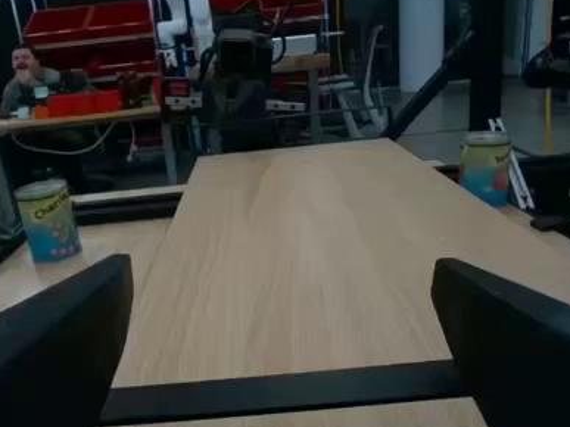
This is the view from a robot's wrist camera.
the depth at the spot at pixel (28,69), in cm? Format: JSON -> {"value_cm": 334.1}
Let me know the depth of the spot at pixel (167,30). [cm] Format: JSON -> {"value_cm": 273.5}
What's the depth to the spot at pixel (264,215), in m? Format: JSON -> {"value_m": 0.320}
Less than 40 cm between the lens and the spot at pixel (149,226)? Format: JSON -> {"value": false}
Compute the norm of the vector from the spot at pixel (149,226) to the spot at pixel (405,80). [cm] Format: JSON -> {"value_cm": 443.7}
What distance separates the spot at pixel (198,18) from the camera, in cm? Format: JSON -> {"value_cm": 267.0}
